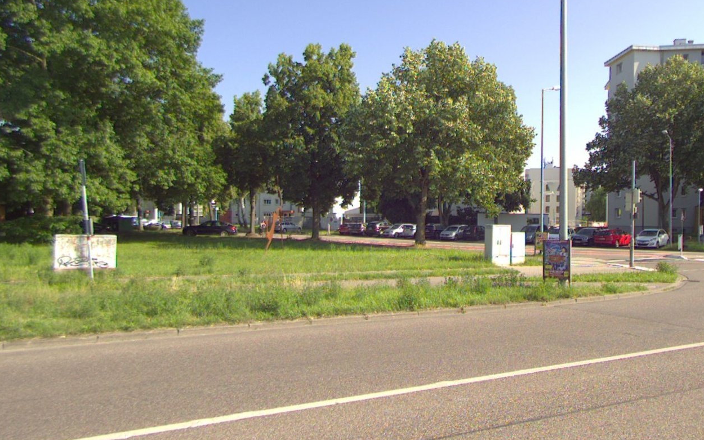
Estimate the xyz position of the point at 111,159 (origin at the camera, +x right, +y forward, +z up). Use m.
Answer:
(-13.30, 32.17, 3.22)

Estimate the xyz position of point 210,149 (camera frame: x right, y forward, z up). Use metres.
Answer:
(-11.51, 46.80, 5.60)

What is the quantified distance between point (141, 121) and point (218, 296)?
29370 mm

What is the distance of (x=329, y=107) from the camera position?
39090 mm

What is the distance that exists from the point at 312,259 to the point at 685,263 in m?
15.2

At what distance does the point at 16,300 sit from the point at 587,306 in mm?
9965

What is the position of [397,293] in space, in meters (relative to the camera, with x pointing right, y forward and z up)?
(0.87, 10.46, -1.34)

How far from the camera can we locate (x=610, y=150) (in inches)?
2196

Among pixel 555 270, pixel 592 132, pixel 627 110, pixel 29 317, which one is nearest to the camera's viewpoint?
pixel 29 317

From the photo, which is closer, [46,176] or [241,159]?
[46,176]

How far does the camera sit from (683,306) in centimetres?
988

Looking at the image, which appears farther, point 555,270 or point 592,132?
point 592,132

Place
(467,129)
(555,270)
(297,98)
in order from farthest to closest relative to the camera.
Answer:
(297,98)
(467,129)
(555,270)

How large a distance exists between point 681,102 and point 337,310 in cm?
5129

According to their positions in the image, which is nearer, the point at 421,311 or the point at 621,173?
the point at 421,311

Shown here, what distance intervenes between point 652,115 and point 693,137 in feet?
14.8

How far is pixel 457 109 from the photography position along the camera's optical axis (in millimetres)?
27557

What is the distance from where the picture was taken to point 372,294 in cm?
1065

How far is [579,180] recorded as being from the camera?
192ft

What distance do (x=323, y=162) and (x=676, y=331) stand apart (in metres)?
31.9

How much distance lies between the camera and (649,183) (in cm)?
6725

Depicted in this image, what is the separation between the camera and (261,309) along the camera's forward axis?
876cm

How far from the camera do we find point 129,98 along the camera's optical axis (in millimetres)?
38040
